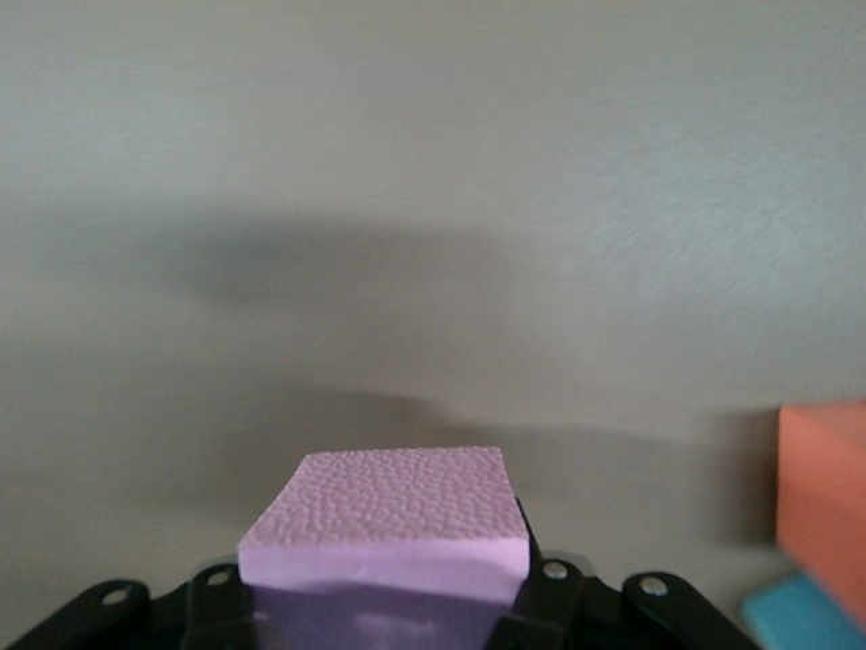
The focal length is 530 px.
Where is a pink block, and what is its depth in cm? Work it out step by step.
Pixel: (407, 520)
Edge pixels: (265, 511), (524, 527)
Size in pixels = √((524 - 265)² + (527 - 511)²) = 259 px
True size ≈ 6.1 cm
Depth = focal length × true size / size in pixels = 530 × 6.1 / 259 = 12.5 cm
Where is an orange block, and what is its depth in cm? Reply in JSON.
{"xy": [822, 436], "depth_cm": 18.2}
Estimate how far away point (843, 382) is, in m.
0.20
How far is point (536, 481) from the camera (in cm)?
21.8
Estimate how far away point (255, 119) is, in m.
0.20
